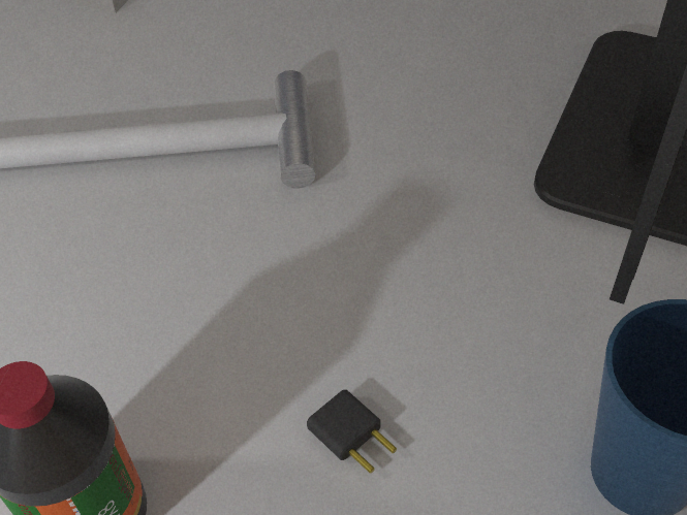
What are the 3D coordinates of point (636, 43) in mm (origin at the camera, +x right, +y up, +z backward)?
(251, 183, -787)

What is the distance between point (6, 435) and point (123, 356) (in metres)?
0.175

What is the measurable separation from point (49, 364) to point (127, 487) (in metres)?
0.145

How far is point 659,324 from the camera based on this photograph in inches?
19.41

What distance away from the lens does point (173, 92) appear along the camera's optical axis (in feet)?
2.564

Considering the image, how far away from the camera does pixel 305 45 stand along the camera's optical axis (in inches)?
32.13

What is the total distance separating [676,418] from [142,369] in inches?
13.27

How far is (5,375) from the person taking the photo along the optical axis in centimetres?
43.3

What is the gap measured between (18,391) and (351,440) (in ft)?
0.675

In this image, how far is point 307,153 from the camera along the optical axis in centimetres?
69.5

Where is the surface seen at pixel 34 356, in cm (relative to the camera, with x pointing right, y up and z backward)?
(-20.9, -6.7, -61.0)

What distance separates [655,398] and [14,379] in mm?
358

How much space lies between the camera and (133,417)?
22.76 inches

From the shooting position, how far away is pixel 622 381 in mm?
519

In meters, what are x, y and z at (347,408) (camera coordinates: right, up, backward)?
(0.003, -0.094, -0.563)

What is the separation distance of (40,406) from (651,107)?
1.592 feet

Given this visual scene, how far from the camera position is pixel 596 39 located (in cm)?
79.5

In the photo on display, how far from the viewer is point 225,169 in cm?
71.9
